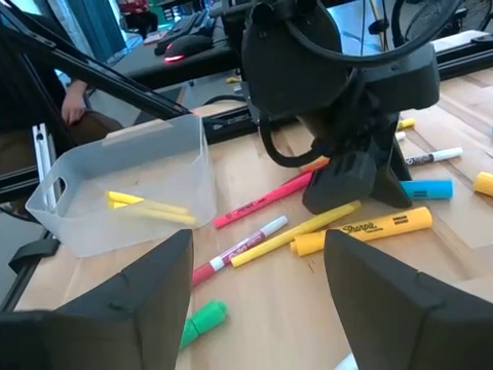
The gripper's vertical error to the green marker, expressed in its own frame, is 130 mm down.
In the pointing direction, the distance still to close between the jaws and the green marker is 109 mm.
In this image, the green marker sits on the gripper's left.
